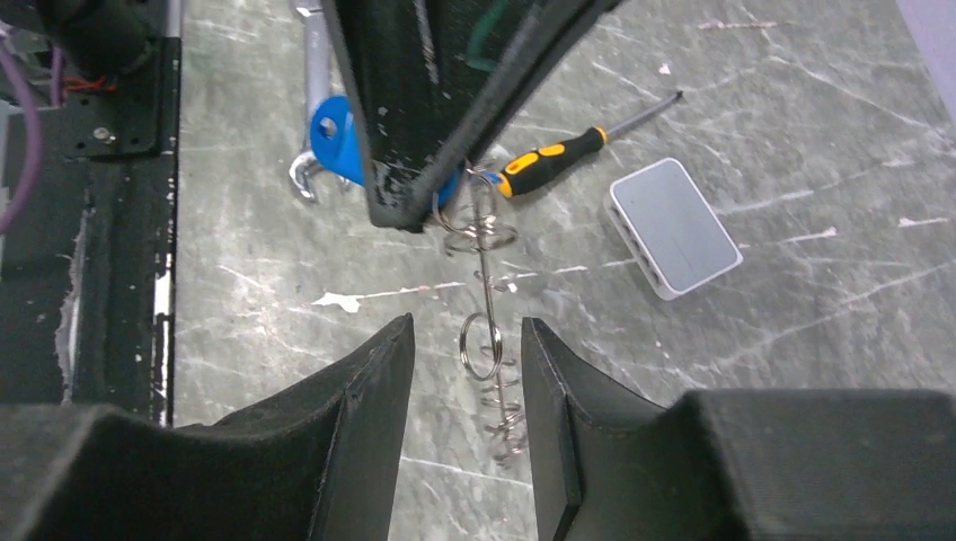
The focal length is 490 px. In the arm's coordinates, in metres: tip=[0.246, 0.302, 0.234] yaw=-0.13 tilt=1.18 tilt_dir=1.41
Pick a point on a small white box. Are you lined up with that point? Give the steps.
Small white box: at (674, 225)
Going straight down, the gripper lands at: (458, 386)
Gap right in the image ≈ 0.169 m
Gap up in the image ≈ 0.124 m
Image right, in the arm's axes = (cos(yaw), sin(yaw)) = (cos(-0.13), sin(-0.13)) = (0.992, -0.130)
Image up, in the arm's axes = (-sin(yaw), cos(yaw)) = (0.130, 0.992)
Move = gap right × image right + gap up × image up = 0.169 × (0.992, -0.130) + 0.124 × (0.130, 0.992) = (0.184, 0.101) m
Goal = tip + move = (0.246, 0.302) + (0.184, 0.101) = (0.430, 0.403) m
Distance to move = √(0.184² + 0.101²) = 0.210 m
Lined up (within 0.02 m)? 0.210 ≥ 0.02, so no
